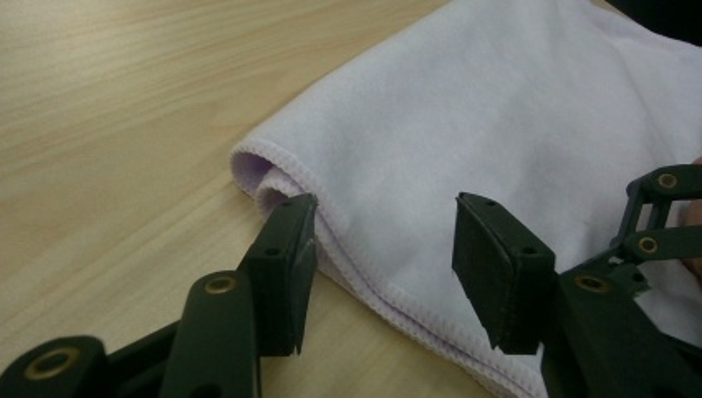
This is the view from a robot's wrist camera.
Measure point (379, 32) to point (621, 271), straight line. (in centimetres) Answer: 18.4 cm
Measure point (229, 37) to point (131, 299), straight line. (in centimetres) Answer: 13.5 cm
Measure point (317, 60) to point (201, 20), straight line. (in centimetres) Answer: 6.2 cm
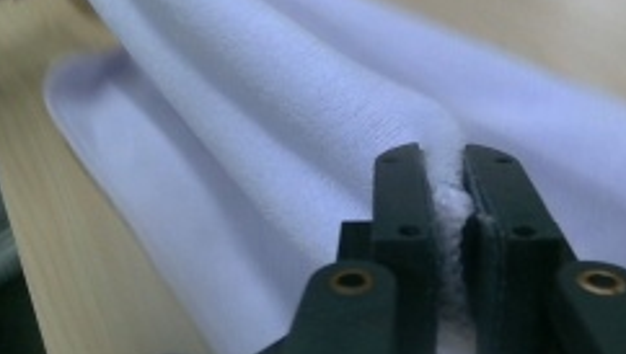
Measure point (469, 86) to point (539, 244), straight line. (in centimetres) Answer: 19.4 cm
Measure point (513, 122) to point (107, 192), straight line. (in centimetres) Answer: 21.8 cm
Measure point (151, 277) to point (601, 32), straight line. (in centimetres) Answer: 24.2 cm
